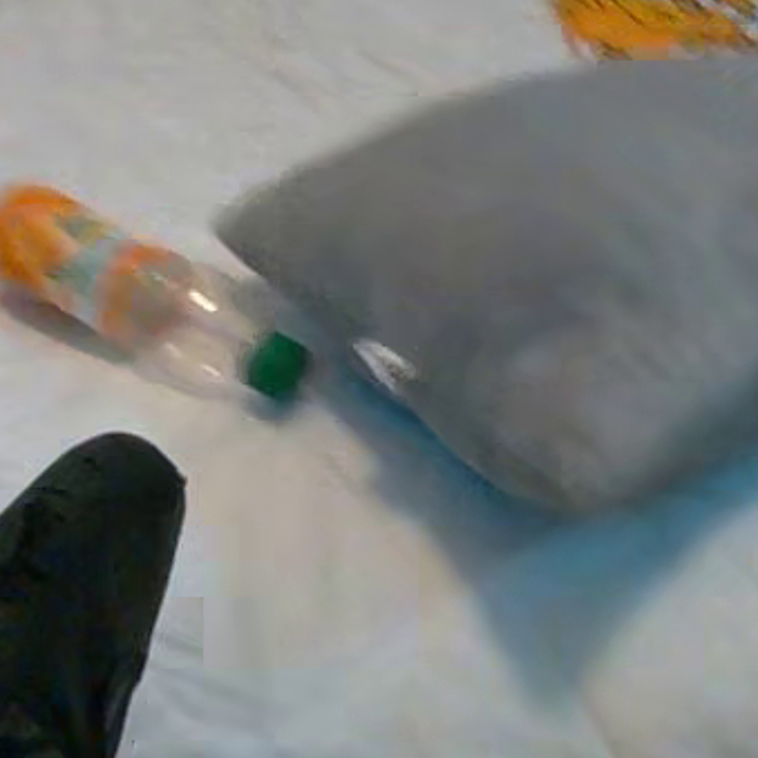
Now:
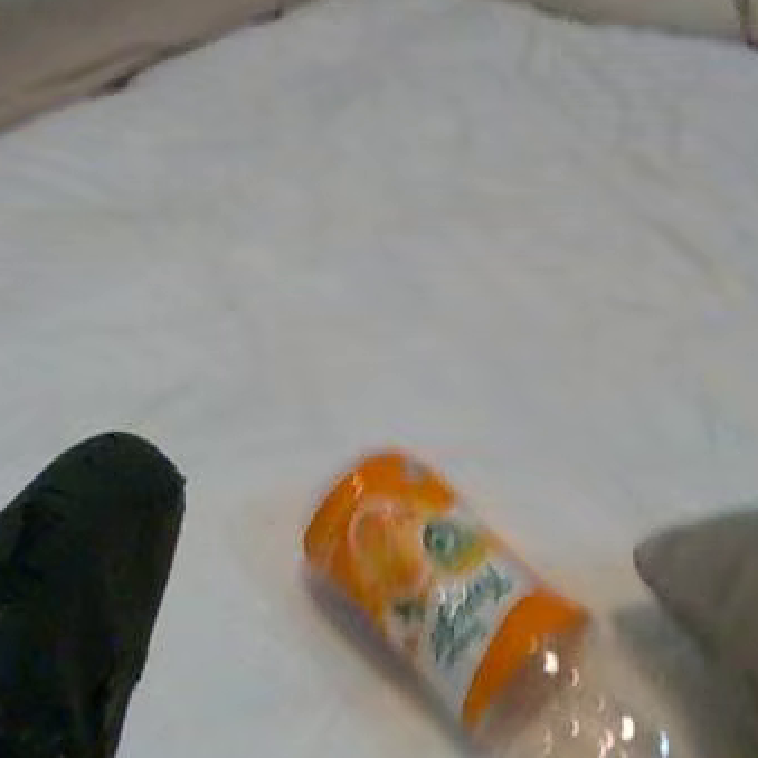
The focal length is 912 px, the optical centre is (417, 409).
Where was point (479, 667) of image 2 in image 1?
[106, 291]
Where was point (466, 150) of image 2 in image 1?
[110, 31]
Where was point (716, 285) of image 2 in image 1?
[319, 108]
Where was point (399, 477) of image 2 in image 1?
[39, 195]
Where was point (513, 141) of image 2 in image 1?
[153, 24]
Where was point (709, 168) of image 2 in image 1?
[321, 35]
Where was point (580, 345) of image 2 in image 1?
[205, 150]
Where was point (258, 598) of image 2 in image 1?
out of view
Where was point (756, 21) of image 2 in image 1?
out of view
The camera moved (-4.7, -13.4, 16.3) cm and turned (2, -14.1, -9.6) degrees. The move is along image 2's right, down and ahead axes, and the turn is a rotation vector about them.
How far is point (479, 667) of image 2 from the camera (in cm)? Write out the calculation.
Match in image 1: (106, 291)
Lens distortion: small
Without the rotation = (106, 291) rotated by (-2, 14.1, 9.6) degrees = (361, 299)
Parallax in y = 299 - 667 = -368 px
Pixels from centre = 299 - 409 = -110 px
Depth = (focal length * move down - pixels from centre * move ahead) / parallax = (912 * (-13.4) - (-110) * 16.3) / (-368) = (-12220.8 - (-1793)) / (-368) = -10427.8 / (-368) = 28.3 cm
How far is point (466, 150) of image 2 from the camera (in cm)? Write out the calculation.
Match in image 1: (110, 31)
Lens distortion: small
Without the rotation = (110, 31) rotated by (-2, 14.1, 9.6) degrees = (407, 57)
Parallax in y = 57 - 150 = -93 px
Pixels from centre = 57 - 409 = -352 px
Depth = (focal length * move down - pixels from centre * move ahead) / parallax = (912 * (-13.4) - (-352) * 16.3) / (-93) = (-12220.8 - (-5737.6)) / (-93) = -6483.2 / (-93) = 69.7 cm
